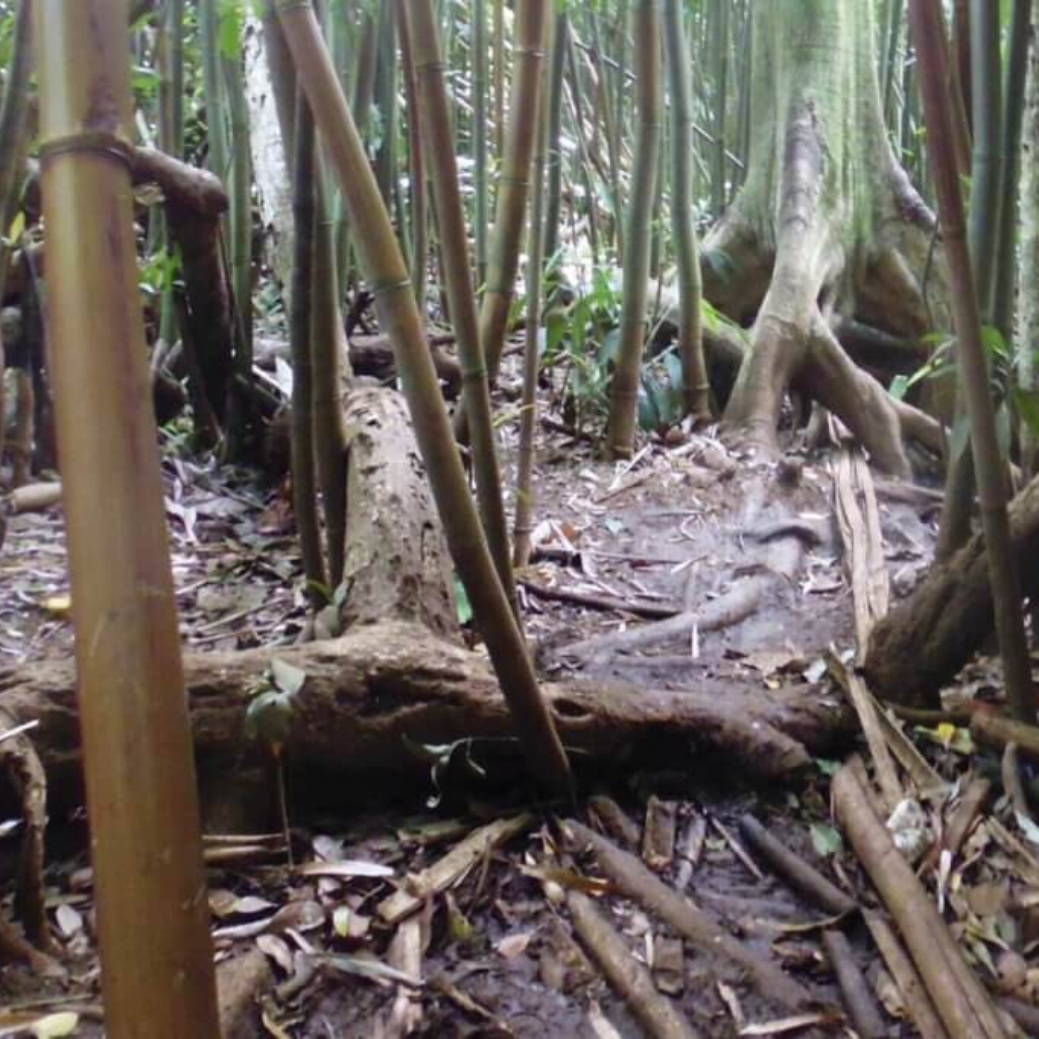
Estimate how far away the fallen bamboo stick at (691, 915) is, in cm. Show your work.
Opposite edges: (561, 821), (805, 1008)
Physical span: about 38.1 cm
Span in pixels = sqrt((805 - 561)^2 + (1008 - 821)^2) = 307 px
Focal length: about 1220 px
Depth = focal length * physical span / span in pixels = 1220 * 38.1 / 307 = 151.4 cm
